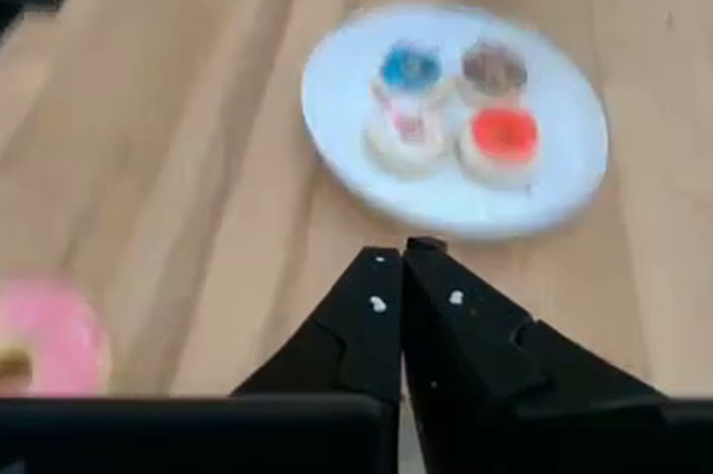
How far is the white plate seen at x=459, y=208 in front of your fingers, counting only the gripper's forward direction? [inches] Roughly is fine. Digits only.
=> 10
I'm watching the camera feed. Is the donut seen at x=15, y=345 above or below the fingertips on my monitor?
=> below
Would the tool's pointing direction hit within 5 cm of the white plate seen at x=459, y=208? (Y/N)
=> N
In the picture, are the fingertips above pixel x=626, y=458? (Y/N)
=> Y
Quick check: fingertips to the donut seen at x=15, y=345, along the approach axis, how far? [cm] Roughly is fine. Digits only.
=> 14
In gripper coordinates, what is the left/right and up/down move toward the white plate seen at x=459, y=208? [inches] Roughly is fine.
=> right: 2; down: 4
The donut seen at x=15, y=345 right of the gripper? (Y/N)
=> N
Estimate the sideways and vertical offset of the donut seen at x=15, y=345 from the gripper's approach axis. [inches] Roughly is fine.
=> left: 6; down: 5
